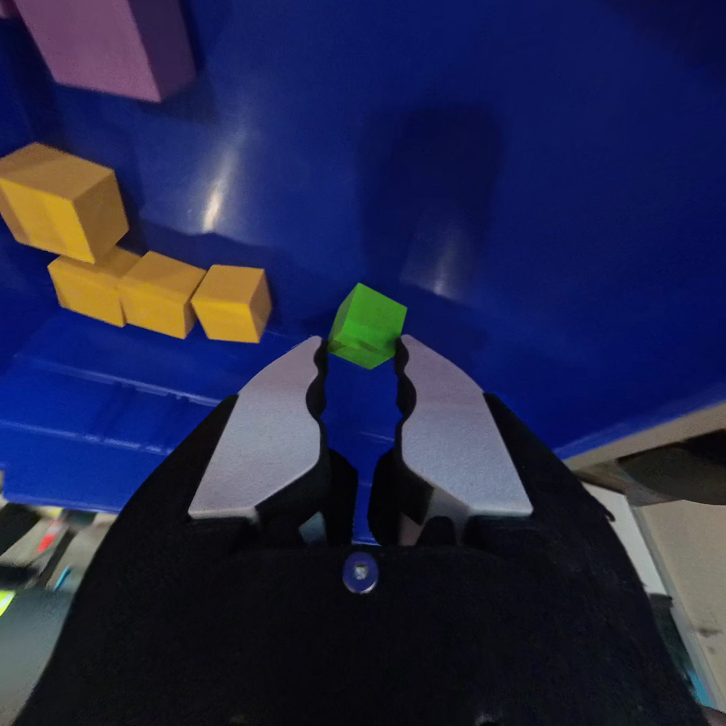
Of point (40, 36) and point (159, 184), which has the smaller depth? Point (40, 36) is closer to the camera.
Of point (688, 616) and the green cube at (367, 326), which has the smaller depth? The green cube at (367, 326) is closer to the camera.
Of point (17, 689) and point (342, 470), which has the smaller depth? Point (342, 470) is closer to the camera.
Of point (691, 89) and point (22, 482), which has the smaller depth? Point (691, 89) is closer to the camera.
